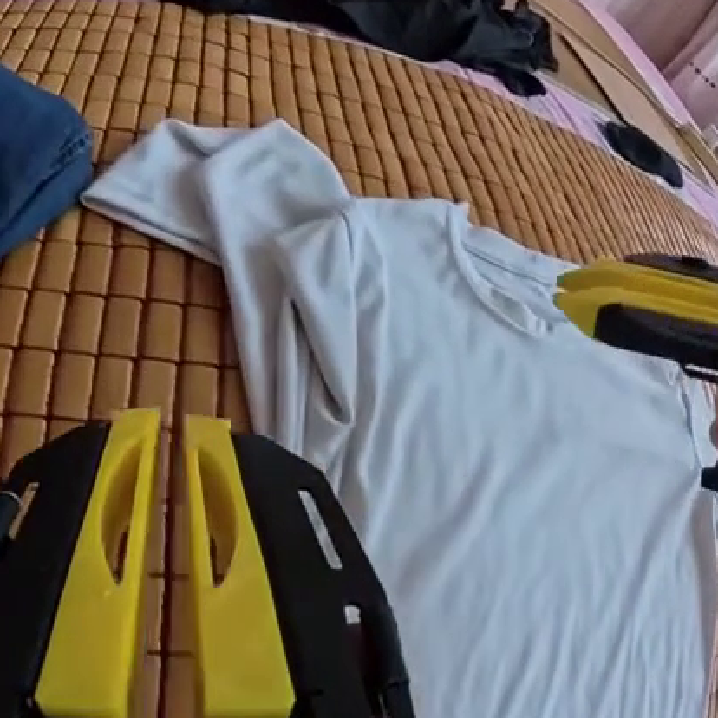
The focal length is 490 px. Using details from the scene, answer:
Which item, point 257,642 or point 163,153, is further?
point 163,153

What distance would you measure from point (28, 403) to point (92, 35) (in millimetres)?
456

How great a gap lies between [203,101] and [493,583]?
51.7 centimetres

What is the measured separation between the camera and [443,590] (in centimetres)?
34.6

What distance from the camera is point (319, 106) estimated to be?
1.730 feet

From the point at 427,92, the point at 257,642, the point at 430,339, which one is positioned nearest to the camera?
the point at 257,642

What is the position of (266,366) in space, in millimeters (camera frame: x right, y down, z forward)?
(-66, 5, 351)

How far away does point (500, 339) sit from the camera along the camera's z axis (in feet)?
1.59

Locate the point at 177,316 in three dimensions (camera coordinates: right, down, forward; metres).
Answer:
(-0.131, -0.033, 0.342)

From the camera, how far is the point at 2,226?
11.20 inches

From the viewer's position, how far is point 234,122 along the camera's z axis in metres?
0.46

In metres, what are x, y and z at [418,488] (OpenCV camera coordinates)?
(0.049, 0.096, 0.375)

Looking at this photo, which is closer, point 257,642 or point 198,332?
point 257,642

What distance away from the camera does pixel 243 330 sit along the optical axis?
351 millimetres

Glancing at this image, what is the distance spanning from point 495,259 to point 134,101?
40.1 centimetres

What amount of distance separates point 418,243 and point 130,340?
11.54 inches

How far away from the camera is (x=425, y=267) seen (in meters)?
0.48

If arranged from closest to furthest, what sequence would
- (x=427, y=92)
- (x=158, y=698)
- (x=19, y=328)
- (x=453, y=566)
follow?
1. (x=158, y=698)
2. (x=19, y=328)
3. (x=453, y=566)
4. (x=427, y=92)

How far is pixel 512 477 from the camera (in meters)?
0.42

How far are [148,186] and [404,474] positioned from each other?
1.016 feet

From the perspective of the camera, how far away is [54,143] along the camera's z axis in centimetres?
33.1

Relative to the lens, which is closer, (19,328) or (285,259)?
(19,328)

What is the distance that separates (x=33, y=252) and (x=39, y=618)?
13.56 inches
